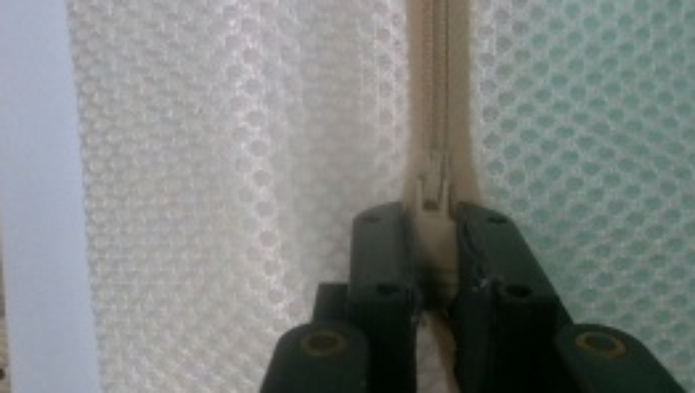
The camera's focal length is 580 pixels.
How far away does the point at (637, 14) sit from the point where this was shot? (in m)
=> around 0.116 m
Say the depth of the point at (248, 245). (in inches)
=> around 4.9 in
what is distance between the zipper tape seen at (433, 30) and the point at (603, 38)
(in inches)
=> around 1.5 in
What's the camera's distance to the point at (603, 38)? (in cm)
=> around 11.7 cm
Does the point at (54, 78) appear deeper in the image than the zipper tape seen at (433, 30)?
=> yes
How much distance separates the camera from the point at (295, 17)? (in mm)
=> around 125 mm
